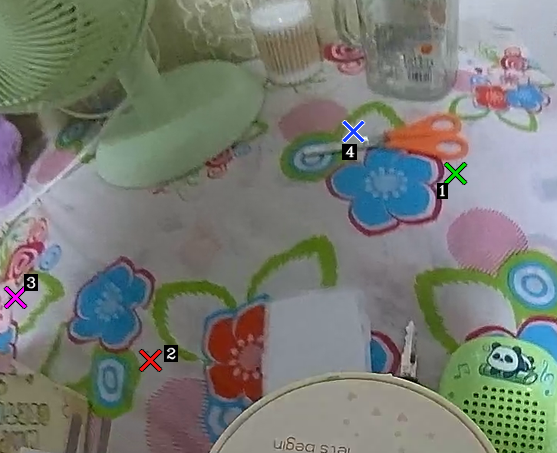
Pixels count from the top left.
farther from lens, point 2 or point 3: Point 3
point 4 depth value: 15.3 inches
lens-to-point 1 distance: 13.1 inches
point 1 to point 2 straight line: 9.9 inches
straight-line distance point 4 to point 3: 12.8 inches
